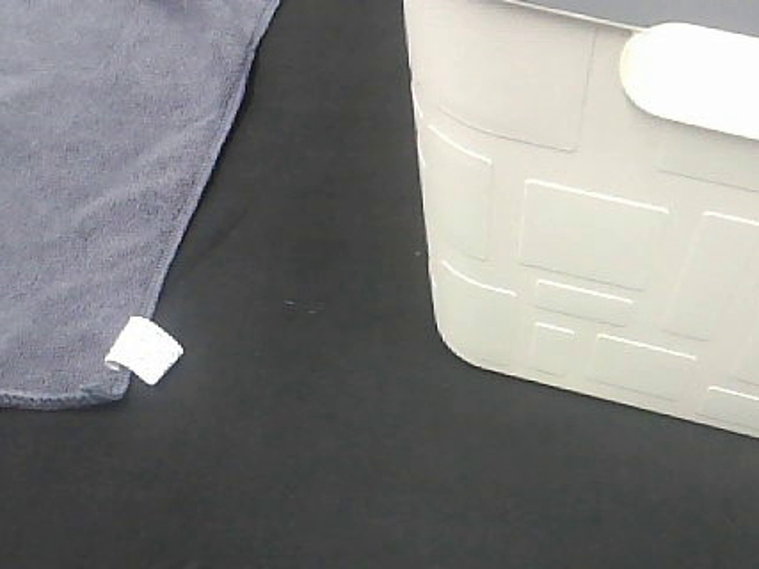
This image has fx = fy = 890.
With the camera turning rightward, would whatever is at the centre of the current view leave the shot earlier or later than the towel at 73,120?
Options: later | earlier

later

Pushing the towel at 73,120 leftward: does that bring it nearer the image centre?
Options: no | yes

no

